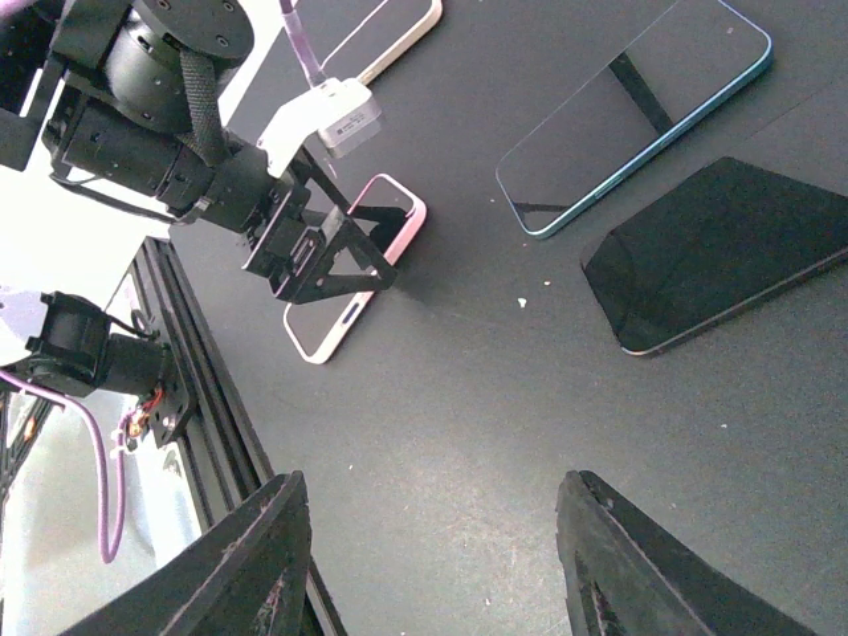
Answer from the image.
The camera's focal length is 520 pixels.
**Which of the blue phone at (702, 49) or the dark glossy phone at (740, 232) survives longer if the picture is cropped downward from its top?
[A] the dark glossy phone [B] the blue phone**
A

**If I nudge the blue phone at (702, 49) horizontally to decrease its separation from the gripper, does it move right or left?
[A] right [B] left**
B

